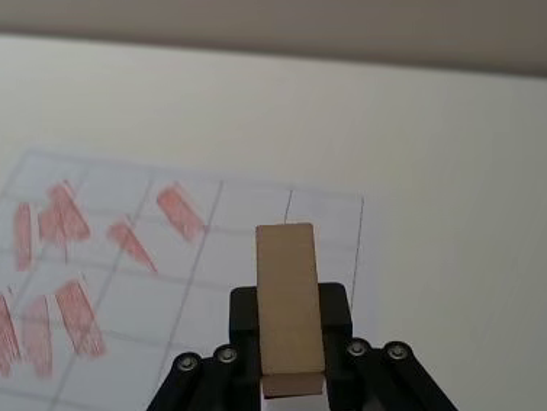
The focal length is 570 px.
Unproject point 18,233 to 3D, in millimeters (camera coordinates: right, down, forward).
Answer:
(-129, 14, 290)

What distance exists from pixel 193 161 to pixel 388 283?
4.85 inches

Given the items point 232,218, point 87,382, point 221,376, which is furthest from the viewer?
point 232,218

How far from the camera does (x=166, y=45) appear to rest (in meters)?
0.40

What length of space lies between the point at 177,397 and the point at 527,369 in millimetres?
172

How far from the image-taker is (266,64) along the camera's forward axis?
1.184 ft

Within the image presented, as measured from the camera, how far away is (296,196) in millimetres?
302

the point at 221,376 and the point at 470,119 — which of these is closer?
the point at 221,376

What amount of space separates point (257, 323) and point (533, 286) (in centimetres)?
16.7

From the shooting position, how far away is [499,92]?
0.34m

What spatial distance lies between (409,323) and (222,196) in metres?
0.11

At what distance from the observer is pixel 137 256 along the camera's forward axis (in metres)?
0.28

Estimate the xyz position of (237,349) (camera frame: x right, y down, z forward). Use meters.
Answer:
(-0.010, 0.038, 0.155)

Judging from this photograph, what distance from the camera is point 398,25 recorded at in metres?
0.36

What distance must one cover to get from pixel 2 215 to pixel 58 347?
0.08m

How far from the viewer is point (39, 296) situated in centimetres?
27.0

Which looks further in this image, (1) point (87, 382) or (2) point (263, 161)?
(2) point (263, 161)

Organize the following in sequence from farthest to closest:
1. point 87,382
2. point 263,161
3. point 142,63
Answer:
point 142,63 > point 263,161 > point 87,382

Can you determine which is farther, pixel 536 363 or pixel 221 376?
pixel 536 363

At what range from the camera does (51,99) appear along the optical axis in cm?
34.5

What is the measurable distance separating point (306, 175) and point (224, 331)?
0.316 ft

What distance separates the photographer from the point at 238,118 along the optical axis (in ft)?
1.10

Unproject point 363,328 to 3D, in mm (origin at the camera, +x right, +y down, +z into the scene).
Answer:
(40, 55, 261)
